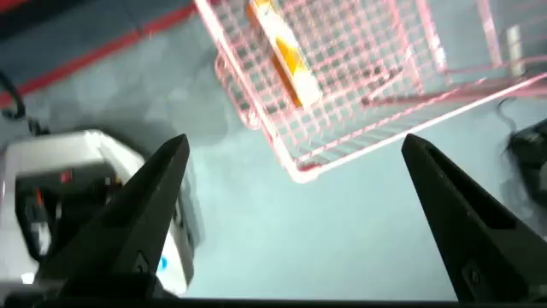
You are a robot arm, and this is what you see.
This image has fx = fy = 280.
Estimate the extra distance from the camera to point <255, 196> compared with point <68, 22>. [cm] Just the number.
30.2
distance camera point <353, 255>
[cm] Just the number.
133.0
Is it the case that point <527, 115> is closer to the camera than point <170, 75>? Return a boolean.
false
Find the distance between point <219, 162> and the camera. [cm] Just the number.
109.2
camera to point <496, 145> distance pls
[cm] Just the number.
132.9
